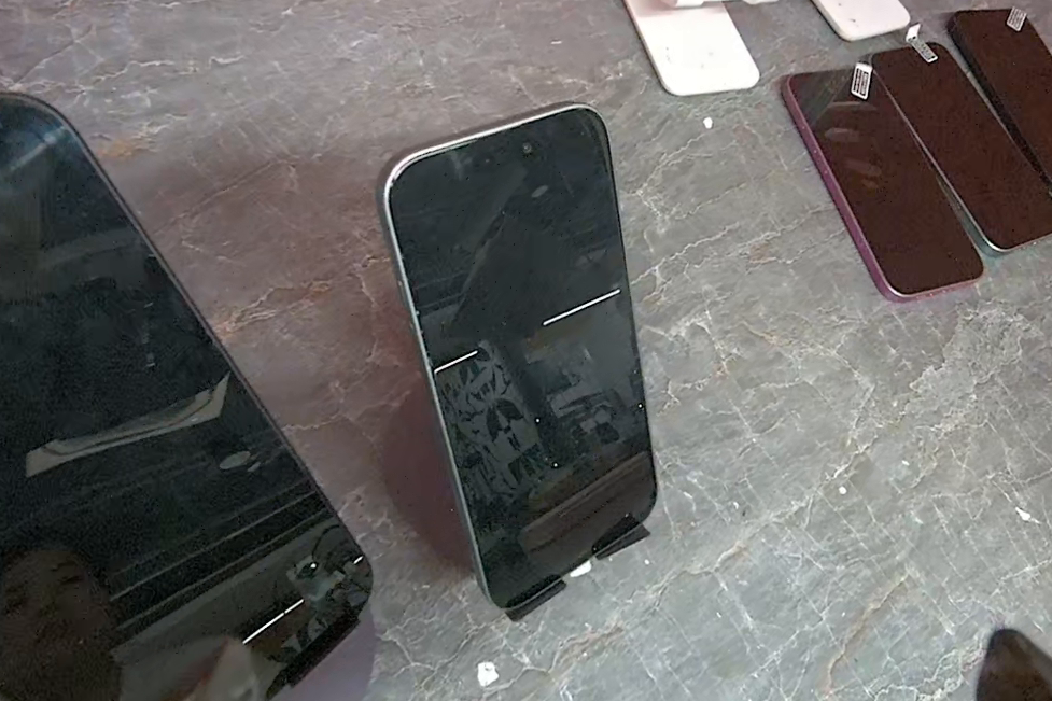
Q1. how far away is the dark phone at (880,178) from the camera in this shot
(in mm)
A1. Approximately 423 millimeters.

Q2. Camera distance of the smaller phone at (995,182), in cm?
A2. Approximately 45.0 centimeters.

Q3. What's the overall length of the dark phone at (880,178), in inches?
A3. Approximately 5.7 inches.

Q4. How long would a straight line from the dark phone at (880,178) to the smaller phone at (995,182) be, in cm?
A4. Approximately 8.6 centimeters.

